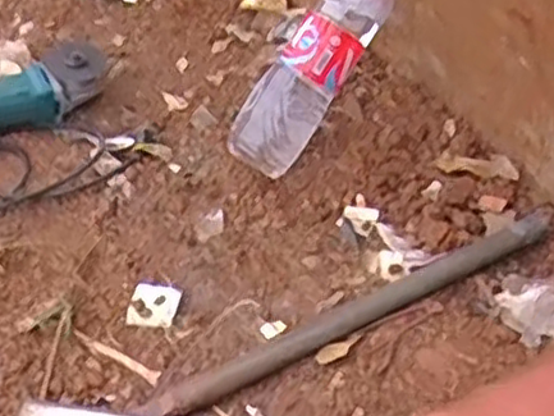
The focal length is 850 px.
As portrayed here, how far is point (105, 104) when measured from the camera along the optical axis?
3.751 feet

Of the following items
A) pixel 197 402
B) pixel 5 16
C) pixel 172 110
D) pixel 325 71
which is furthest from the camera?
pixel 5 16

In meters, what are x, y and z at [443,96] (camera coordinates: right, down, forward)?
(0.207, -0.139, 1.055)

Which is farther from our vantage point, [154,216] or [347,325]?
[154,216]

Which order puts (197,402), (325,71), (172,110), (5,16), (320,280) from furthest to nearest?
(5,16) → (172,110) → (325,71) → (320,280) → (197,402)

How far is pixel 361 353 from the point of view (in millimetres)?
798

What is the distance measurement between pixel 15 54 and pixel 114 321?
0.502 metres

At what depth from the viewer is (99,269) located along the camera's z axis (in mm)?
924

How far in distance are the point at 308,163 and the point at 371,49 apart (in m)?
0.200

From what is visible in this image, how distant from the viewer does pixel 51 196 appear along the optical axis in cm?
102.1

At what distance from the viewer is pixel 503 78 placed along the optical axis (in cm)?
96.0

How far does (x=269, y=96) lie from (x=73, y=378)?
0.405 meters

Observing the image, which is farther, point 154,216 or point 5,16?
point 5,16

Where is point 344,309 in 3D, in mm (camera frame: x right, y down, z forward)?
(67, 100, 849)

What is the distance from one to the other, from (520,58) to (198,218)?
403 mm

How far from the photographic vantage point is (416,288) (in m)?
0.855

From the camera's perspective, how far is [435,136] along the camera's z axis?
1035 millimetres

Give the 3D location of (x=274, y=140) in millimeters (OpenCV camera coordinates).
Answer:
(-3, -80, 999)

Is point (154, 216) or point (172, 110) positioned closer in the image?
point (154, 216)

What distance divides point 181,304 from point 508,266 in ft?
1.103

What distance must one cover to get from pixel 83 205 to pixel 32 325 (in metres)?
0.199

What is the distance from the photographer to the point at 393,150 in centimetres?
103.4

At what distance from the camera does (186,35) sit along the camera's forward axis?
124.9 centimetres
